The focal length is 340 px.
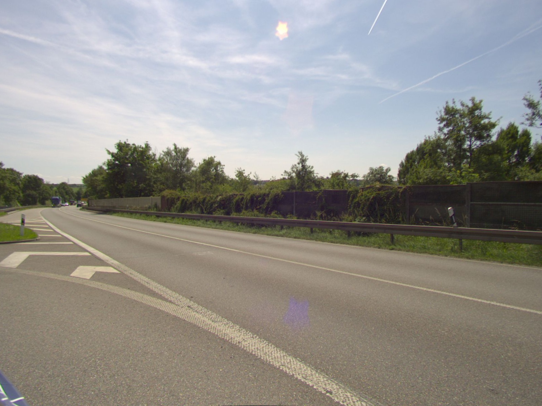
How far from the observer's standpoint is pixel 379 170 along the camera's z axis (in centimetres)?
4573

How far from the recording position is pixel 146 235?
1593 centimetres

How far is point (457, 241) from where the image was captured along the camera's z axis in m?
10.1

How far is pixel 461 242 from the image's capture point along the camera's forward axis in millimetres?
9626

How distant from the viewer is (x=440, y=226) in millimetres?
11446

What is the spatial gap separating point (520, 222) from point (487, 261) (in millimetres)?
2144

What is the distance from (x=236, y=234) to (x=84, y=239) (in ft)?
22.2

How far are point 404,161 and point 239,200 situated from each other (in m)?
27.7

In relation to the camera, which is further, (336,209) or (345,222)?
(336,209)

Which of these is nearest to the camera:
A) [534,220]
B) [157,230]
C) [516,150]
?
[534,220]

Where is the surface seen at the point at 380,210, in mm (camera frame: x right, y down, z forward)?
(4136, 273, 12989)

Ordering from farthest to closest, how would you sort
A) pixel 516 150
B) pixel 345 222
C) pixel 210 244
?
pixel 516 150
pixel 345 222
pixel 210 244

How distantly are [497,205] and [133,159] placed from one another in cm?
4687

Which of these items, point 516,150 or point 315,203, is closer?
point 315,203

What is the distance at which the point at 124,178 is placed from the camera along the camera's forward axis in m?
50.5

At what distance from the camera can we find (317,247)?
1152 cm

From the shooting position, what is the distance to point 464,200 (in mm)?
10869

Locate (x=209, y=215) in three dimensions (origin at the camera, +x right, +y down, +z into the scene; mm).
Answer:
(-4285, 802, 23340)

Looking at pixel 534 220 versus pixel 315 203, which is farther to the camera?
pixel 315 203

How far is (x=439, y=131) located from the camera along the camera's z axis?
75.9 feet

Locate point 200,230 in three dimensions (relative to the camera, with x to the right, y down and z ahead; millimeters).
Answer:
(-4130, 1556, 19617)

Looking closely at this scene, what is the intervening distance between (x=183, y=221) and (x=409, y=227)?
58.6 feet

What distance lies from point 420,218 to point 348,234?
2582 millimetres
